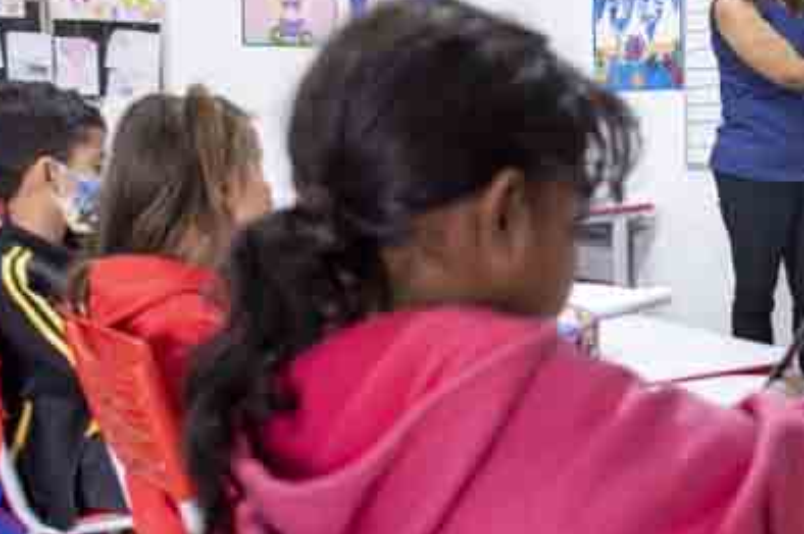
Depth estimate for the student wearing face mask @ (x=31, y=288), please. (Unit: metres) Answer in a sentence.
The distance from the camera to the student wearing face mask @ (x=31, y=288) is 2.232 m.
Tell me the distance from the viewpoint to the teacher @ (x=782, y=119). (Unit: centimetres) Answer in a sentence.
From the lens, the teacher @ (x=782, y=119) is about 353.1 cm away.
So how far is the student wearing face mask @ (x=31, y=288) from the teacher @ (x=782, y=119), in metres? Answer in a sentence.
The actual distance between the student wearing face mask @ (x=31, y=288) and the teacher @ (x=782, y=119) is close to 1.805 m.
